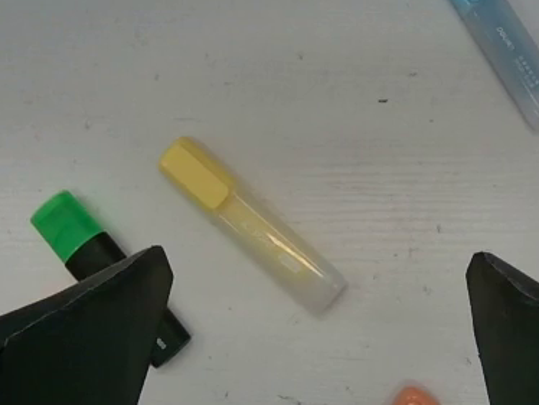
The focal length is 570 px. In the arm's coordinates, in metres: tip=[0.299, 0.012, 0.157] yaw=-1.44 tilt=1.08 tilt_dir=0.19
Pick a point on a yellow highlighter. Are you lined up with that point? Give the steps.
Yellow highlighter: at (303, 273)
Spot straight below the gripper: (358, 288)
Error right in the image ≈ -0.026 m
Error up in the image ≈ 0.007 m
Image right, in the arm's axes = (cos(yaw), sin(yaw)) = (cos(-1.44), sin(-1.44)) = (0.130, -0.991)
Image up, in the arm's axes = (-sin(yaw), cos(yaw)) = (0.991, 0.130)
Move = error right * image right + error up * image up = -0.026 * (0.130, -0.991) + 0.007 * (0.991, 0.130) = (0.004, 0.027) m
New position = tip + move = (0.299, 0.012) + (0.004, 0.027) = (0.303, 0.039) m
Distance to move = sqrt(0.004^2 + 0.027^2) = 0.027 m
Lined up (within 0.02 m)? 0.027 >= 0.02, so no
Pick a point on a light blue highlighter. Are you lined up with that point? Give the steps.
Light blue highlighter: at (510, 51)
Spot straight below the gripper: (358, 288)
Error right in the image ≈ 0.079 m
Error up in the image ≈ 0.119 m
Image right, in the arm's axes = (cos(yaw), sin(yaw)) = (cos(-1.44), sin(-1.44)) = (0.130, -0.991)
Image up, in the arm's axes = (-sin(yaw), cos(yaw)) = (0.991, 0.130)
Move = error right * image right + error up * image up = 0.079 * (0.130, -0.991) + 0.119 * (0.991, 0.130) = (0.128, -0.063) m
New position = tip + move = (0.299, 0.012) + (0.128, -0.063) = (0.427, -0.051) m
Distance to move = sqrt(0.128^2 + (-0.063)^2) = 0.143 m
Lined up (within 0.02 m)? 0.143 >= 0.02, so no
